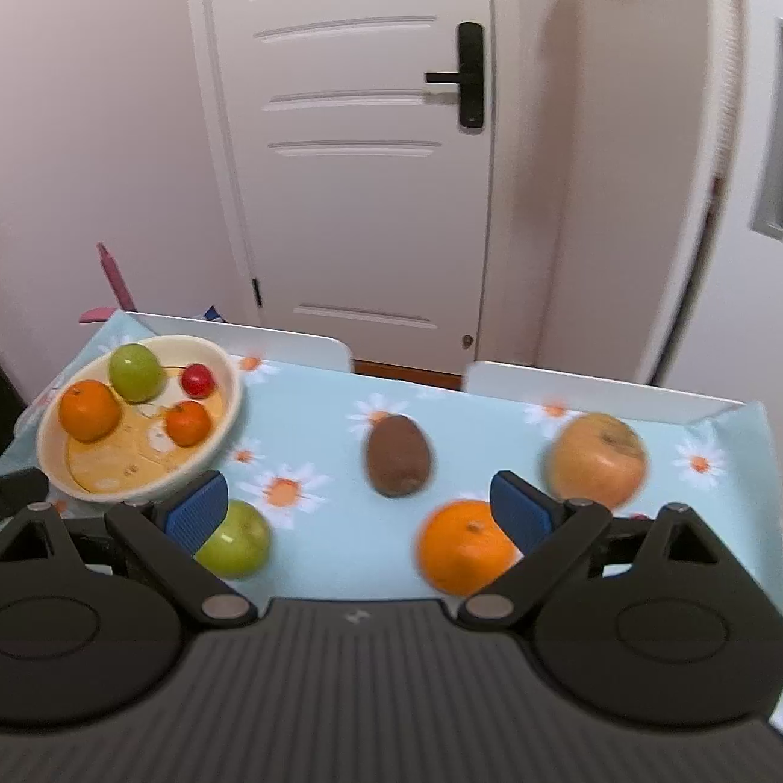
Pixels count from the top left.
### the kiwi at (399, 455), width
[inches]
~2.0 inches

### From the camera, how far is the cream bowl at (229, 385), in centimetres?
~37.9 centimetres

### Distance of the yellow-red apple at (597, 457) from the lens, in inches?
~9.9 inches

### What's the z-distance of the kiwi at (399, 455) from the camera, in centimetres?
~30.3 centimetres

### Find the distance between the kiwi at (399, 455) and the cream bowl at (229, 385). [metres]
~0.165 metres

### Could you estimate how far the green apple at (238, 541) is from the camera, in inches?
~9.8 inches

